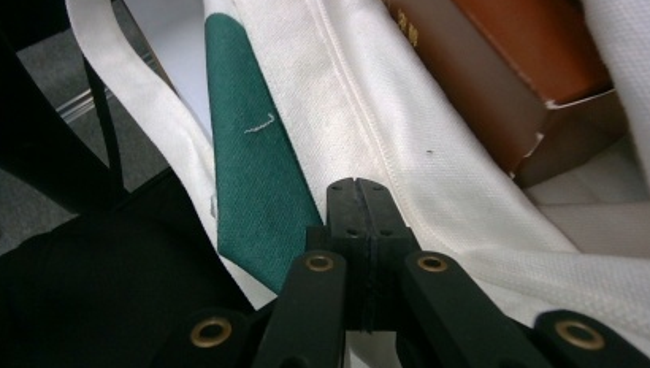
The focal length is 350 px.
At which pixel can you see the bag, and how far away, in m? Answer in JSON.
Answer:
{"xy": [401, 138], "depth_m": 0.099}

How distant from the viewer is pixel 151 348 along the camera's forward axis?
0.632ft

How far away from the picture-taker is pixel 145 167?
0.956 meters

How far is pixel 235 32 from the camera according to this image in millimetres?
142

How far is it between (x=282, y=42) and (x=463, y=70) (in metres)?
0.070

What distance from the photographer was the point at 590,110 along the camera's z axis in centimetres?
8.6

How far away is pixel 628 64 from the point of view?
0.252 ft

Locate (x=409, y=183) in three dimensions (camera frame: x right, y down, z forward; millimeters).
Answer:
(23, 0, 95)

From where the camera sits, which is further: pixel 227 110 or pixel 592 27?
pixel 227 110

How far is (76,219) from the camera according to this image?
10.74 inches

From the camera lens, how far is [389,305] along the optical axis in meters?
0.076

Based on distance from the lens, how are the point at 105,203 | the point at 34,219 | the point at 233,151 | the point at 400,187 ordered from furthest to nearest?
the point at 34,219, the point at 105,203, the point at 233,151, the point at 400,187

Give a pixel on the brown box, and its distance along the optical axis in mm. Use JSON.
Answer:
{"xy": [514, 76], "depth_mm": 85}

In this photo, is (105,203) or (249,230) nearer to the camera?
(249,230)

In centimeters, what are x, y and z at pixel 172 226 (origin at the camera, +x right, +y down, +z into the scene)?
(-11.8, 3.2, 26.4)

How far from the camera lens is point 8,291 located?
8.39 inches

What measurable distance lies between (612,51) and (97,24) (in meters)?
0.234

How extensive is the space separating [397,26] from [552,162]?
7.7 centimetres

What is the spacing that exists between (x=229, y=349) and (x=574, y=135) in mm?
104
